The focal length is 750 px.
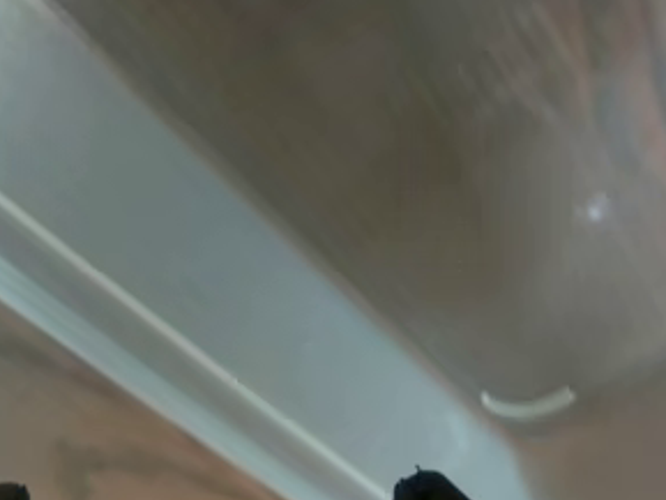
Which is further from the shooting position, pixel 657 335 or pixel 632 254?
pixel 657 335

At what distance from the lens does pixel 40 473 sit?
27.6 cm

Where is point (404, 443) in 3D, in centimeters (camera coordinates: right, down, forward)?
(2.8, 7.9, 31.1)

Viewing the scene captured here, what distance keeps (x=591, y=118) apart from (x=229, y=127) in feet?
0.372

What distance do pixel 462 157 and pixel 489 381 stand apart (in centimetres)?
10.3

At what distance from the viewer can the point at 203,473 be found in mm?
295

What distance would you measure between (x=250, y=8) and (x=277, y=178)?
5.3 cm

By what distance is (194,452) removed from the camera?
28.8cm

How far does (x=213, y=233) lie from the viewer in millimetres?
235

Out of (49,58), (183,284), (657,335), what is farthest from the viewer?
(657,335)

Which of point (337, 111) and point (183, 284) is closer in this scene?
point (337, 111)

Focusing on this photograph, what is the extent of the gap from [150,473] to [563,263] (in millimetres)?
174

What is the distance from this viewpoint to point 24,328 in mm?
238

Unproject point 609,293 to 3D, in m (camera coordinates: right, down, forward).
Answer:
(0.100, 0.016, 0.289)

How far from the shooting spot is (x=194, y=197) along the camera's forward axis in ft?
0.742

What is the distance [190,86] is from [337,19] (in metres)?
0.045

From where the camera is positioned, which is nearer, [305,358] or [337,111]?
[337,111]

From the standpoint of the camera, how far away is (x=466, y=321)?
28.1cm

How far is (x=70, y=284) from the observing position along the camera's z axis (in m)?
0.233

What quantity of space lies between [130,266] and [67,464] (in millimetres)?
95

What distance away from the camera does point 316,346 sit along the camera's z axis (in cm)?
27.2

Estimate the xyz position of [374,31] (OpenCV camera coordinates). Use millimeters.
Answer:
(11, -61, 211)

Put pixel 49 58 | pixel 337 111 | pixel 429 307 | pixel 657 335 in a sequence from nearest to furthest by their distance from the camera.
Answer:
1. pixel 49 58
2. pixel 337 111
3. pixel 429 307
4. pixel 657 335
